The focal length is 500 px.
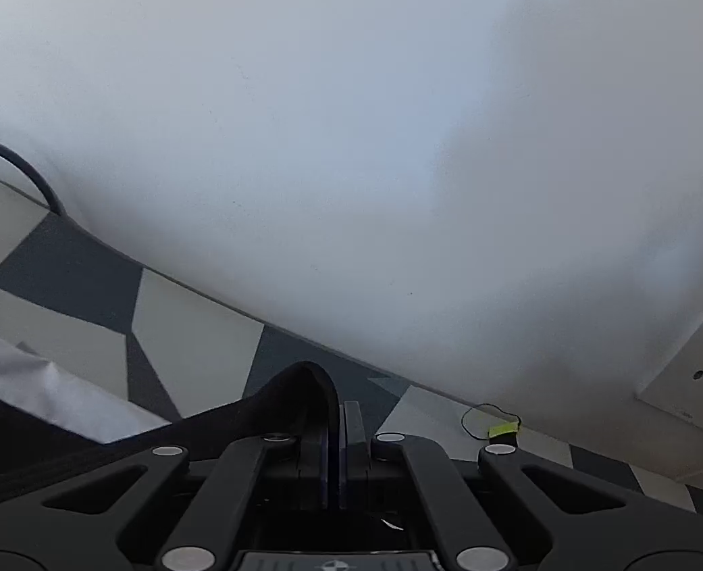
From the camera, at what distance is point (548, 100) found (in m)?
0.28

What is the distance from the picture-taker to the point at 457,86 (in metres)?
0.28

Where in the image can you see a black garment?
(258, 407)

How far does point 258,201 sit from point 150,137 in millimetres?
87

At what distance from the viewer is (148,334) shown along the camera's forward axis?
281 mm

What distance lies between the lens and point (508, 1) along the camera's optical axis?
24.7 cm

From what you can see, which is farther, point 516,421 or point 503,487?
point 516,421

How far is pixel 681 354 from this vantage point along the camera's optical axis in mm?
363

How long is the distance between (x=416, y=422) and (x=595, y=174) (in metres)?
0.20

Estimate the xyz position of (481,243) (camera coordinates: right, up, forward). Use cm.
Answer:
(8.8, 2.8, 33.0)

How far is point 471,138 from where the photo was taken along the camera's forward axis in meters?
0.29

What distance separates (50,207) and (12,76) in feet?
0.35

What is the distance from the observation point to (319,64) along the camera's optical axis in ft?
0.91

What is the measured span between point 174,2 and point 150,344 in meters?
0.21

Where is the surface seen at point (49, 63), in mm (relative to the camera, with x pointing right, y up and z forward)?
(-209, 157, 279)

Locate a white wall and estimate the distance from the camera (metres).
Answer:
(331, 82), 0.283 metres

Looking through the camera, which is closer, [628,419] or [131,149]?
[131,149]

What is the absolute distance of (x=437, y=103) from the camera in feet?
0.93

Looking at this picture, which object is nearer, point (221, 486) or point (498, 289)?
point (221, 486)
